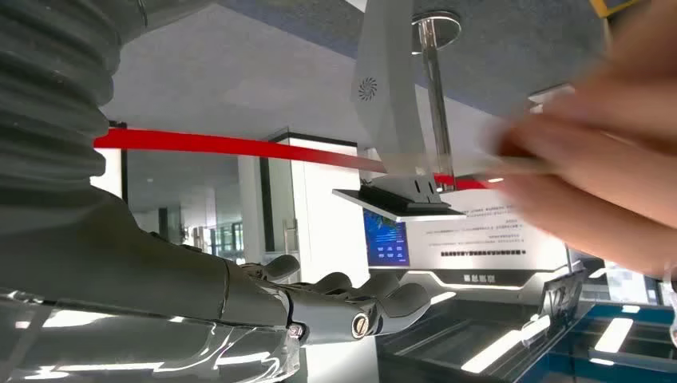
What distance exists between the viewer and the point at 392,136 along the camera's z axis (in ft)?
4.12
